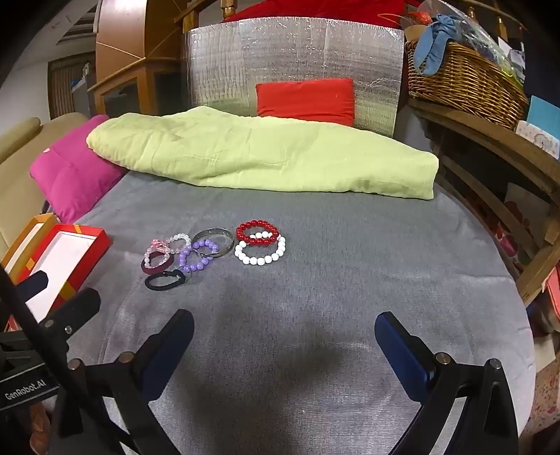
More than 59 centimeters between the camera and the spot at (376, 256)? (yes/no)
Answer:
No.
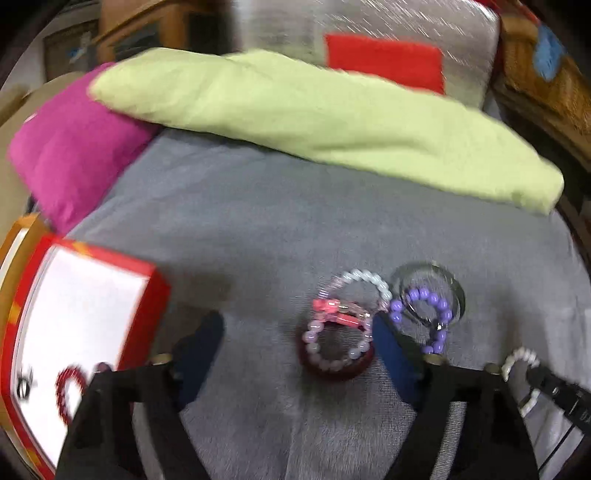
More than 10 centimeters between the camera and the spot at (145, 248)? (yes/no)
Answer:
Yes.
